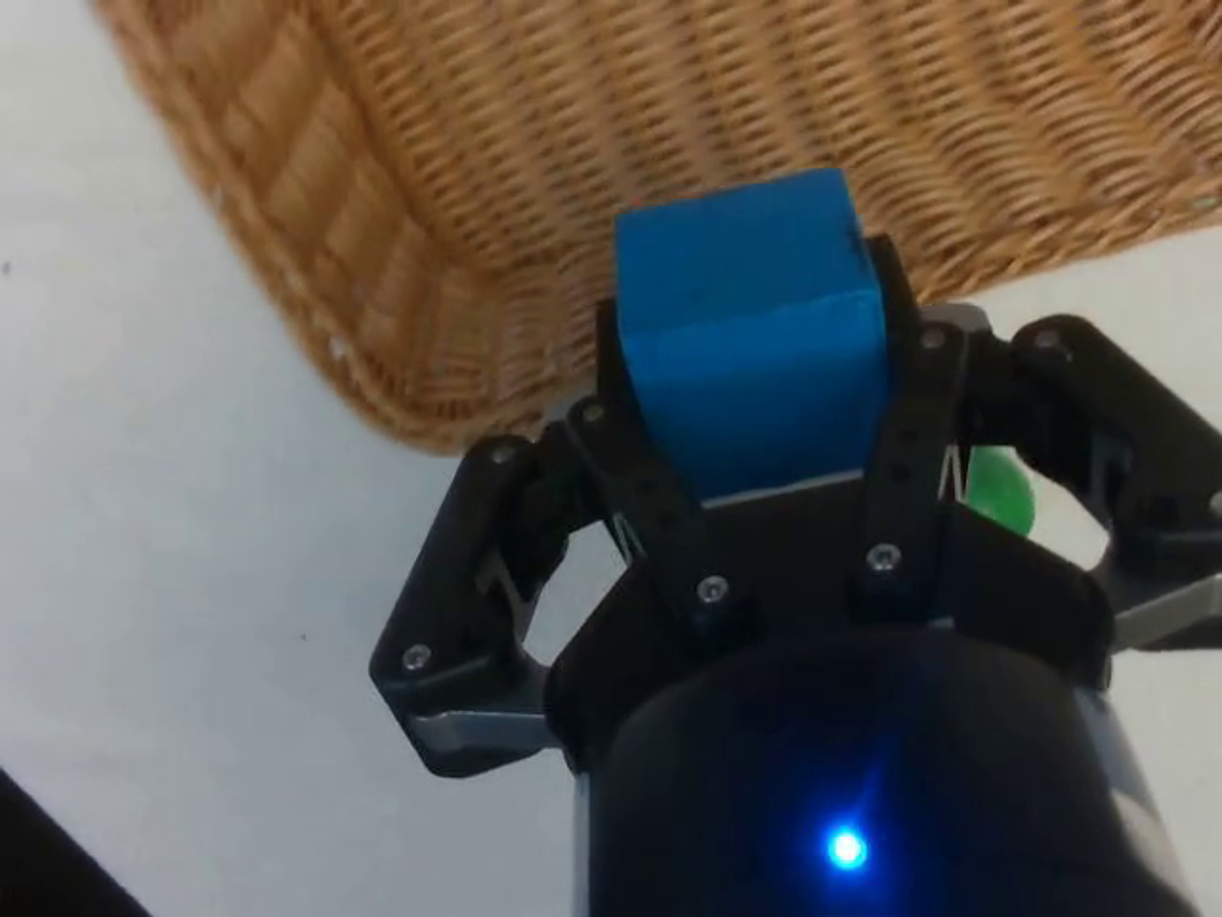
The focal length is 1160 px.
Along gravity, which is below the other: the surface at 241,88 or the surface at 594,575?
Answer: the surface at 594,575
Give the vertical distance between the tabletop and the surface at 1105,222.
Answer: 6.6 cm
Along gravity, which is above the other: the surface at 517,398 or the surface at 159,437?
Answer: the surface at 517,398
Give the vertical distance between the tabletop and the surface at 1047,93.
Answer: 2.0 cm
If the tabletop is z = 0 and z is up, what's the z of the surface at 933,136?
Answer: 2.2 cm
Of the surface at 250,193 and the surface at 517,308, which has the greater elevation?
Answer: the surface at 250,193
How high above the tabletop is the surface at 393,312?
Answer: 4.3 cm
